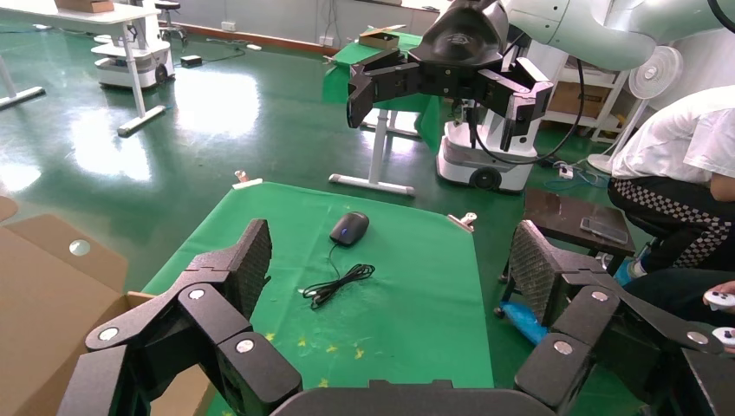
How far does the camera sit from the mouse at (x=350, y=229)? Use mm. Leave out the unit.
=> 810
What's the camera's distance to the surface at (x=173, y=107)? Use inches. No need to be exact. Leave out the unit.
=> 119
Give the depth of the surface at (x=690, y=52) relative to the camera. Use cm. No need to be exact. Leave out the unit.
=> 303
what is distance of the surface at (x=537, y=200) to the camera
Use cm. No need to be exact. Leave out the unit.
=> 151
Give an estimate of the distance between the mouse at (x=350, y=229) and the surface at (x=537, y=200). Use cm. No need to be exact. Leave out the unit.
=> 101
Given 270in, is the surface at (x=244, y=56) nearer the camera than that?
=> yes
